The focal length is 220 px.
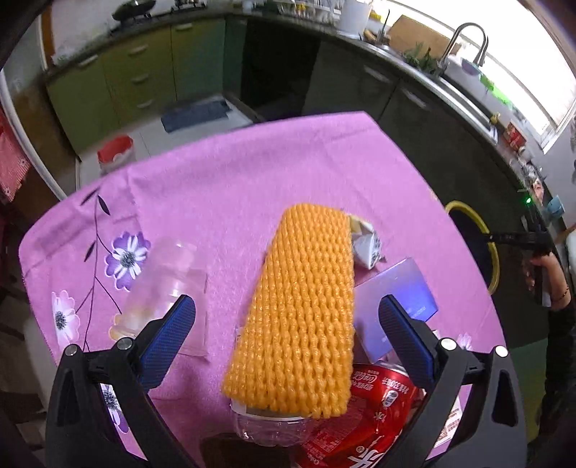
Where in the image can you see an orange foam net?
(302, 306)

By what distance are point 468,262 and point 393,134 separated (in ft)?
2.095

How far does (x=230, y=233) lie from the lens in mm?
222

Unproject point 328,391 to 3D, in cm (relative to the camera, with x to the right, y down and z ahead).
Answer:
(2.1, 7.8, 8.9)

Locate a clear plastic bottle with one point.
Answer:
(274,428)

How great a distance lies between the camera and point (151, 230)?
206 millimetres

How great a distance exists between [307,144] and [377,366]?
0.279 m

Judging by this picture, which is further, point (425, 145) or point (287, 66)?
point (287, 66)

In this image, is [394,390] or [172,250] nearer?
[394,390]

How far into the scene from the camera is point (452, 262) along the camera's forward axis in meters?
0.262

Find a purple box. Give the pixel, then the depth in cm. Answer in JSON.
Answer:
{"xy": [400, 288], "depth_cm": 14.3}

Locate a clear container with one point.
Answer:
(162,284)

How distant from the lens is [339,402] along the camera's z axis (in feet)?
0.283

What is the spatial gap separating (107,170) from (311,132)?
1.213 meters

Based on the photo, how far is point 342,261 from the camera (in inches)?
5.40

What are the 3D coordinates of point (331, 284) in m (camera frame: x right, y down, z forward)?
(0.027, 0.029, 0.126)

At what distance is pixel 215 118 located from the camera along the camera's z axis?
138.8 cm

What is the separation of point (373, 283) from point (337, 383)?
0.074 m

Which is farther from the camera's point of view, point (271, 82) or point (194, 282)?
point (271, 82)

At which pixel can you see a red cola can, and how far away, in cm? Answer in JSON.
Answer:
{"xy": [371, 414], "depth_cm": 11.0}

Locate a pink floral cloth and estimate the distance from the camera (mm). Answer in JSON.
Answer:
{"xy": [252, 173], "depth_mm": 257}

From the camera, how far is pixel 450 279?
9.74 inches

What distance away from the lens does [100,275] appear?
17.3cm
